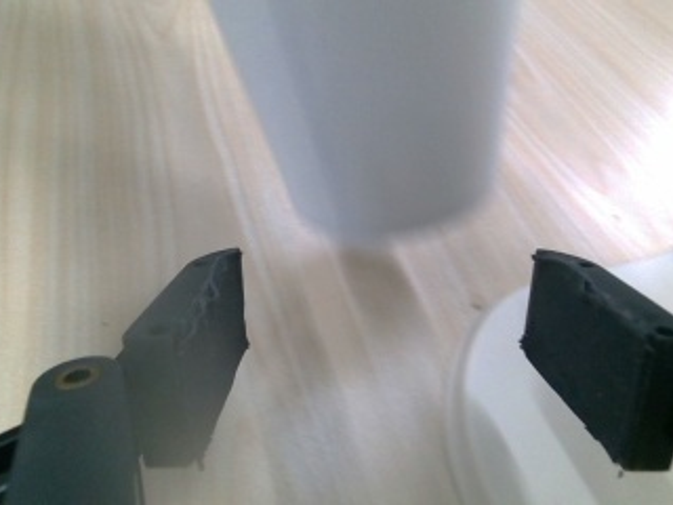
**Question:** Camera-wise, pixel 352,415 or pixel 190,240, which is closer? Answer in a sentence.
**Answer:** In the comparison between pixel 352,415 and pixel 190,240, the closer to the camera is pixel 352,415.

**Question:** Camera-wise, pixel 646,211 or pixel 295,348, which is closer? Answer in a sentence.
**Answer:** In the comparison between pixel 646,211 and pixel 295,348, the closer to the camera is pixel 295,348.

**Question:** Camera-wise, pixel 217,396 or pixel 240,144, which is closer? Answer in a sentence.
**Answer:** In the comparison between pixel 217,396 and pixel 240,144, the closer to the camera is pixel 217,396.

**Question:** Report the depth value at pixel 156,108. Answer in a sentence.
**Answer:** From the lens, pixel 156,108 is about 18.1 centimetres away.

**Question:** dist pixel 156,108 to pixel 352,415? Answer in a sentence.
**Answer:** The real-world distance between pixel 156,108 and pixel 352,415 is approximately 13.8 centimetres.

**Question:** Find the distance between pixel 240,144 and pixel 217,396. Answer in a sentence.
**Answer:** A string stretched from pixel 240,144 to pixel 217,396 would measure 11.7 centimetres.

